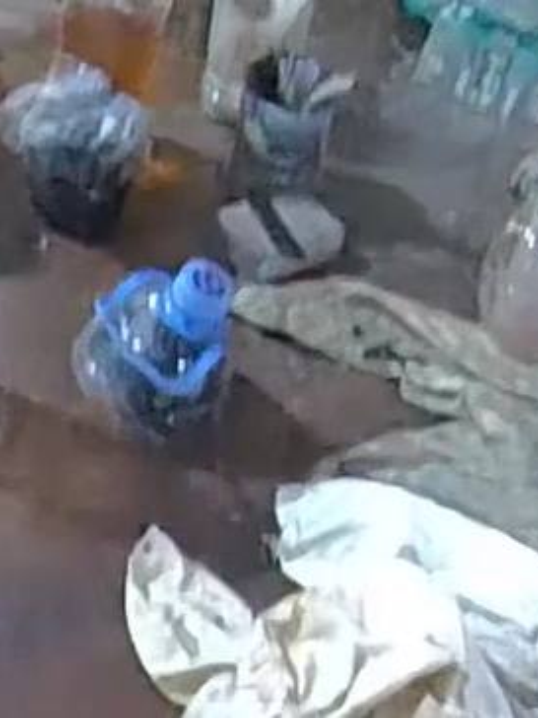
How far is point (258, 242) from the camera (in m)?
0.84
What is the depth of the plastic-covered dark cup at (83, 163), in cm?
84.4
